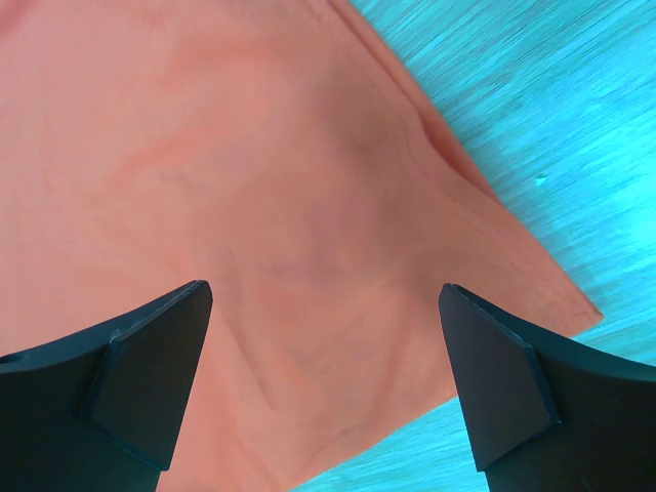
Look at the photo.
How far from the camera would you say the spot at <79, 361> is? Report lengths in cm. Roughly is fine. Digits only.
7

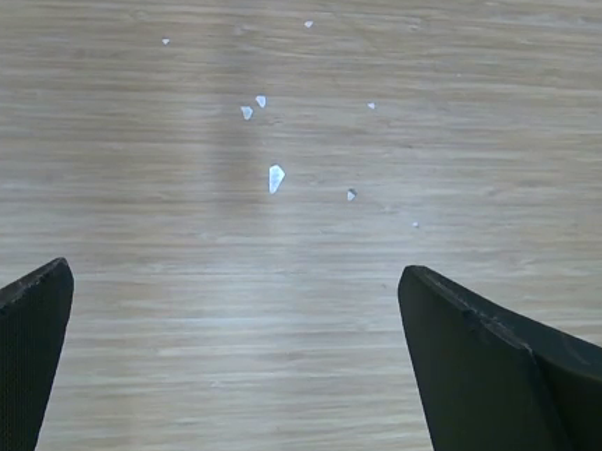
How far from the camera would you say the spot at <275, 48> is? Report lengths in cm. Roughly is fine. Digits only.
31

